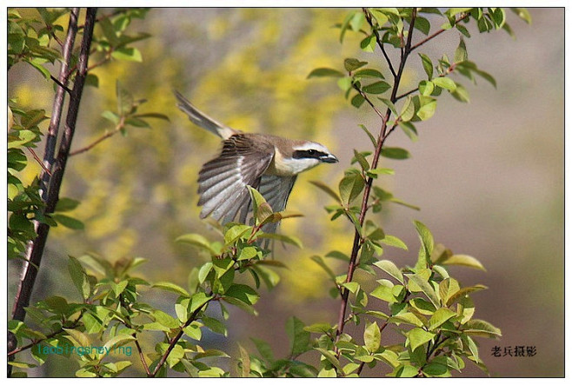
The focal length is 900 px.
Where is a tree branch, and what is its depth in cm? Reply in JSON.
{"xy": [60, 162], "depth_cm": 88.7}
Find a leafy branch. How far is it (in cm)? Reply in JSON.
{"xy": [373, 165], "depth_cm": 86.9}
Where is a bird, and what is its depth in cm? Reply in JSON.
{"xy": [249, 169], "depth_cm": 100.7}
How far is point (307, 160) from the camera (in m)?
1.028
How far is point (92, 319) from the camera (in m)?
0.827
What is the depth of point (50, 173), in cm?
88.6
